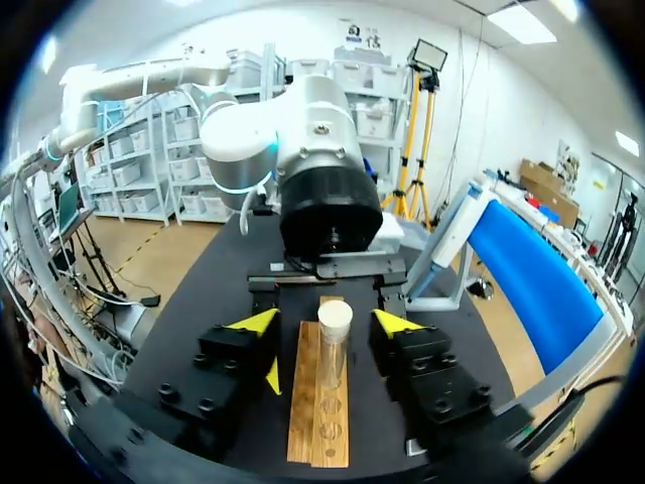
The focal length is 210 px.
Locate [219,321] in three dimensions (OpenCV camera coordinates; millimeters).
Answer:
(-204, 162, 344)

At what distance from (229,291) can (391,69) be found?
184.3 cm

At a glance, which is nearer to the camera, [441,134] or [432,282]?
[432,282]

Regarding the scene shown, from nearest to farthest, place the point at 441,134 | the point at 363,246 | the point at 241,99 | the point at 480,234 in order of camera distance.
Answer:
the point at 363,246
the point at 480,234
the point at 241,99
the point at 441,134

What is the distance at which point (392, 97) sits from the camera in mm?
1394

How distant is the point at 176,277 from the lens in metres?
1.416

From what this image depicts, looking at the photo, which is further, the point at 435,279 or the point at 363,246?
the point at 435,279

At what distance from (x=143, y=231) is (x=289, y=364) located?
282.1 centimetres

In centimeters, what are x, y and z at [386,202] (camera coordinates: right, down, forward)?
(51.8, -29.0, 178.2)

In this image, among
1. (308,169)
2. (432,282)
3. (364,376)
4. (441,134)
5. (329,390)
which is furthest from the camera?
(441,134)

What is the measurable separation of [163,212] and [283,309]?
8.283 ft

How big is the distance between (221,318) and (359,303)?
0.276 metres

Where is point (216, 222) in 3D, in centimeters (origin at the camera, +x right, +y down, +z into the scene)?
(-126.4, -15.2, 220.1)

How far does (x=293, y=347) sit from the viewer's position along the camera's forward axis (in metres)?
0.319

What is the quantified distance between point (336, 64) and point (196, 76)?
1.422 meters

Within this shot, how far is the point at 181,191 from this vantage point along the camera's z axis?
6.943 ft

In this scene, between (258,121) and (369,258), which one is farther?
(258,121)

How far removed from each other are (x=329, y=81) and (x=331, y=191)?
0.243m

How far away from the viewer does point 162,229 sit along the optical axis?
6.574 ft

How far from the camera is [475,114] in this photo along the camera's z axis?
1.788 m

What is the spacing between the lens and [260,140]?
23.2 centimetres

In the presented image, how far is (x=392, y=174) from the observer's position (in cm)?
213.6

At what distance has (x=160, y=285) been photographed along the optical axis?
130.1 centimetres
